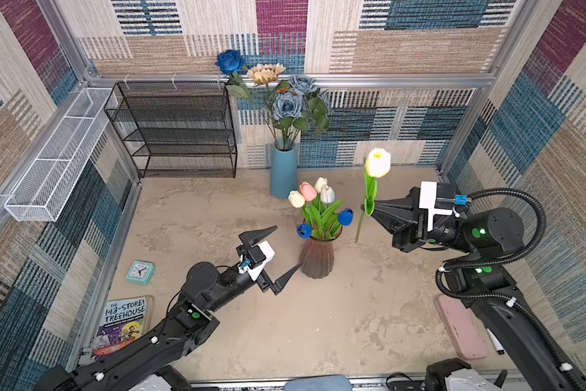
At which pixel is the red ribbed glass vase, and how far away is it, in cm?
(317, 258), 98.6 cm
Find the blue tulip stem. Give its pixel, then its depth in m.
(305, 231), 0.715 m
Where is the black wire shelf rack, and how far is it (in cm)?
(170, 128), 113.0 cm
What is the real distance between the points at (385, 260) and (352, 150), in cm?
44.8
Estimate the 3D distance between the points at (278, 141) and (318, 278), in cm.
44.0
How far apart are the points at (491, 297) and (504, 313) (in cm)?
2.6
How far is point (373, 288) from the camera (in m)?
0.936
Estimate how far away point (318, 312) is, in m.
0.894
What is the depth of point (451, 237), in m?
0.537
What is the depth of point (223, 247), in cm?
102.2
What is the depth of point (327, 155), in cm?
124.7
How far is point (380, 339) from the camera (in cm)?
84.2
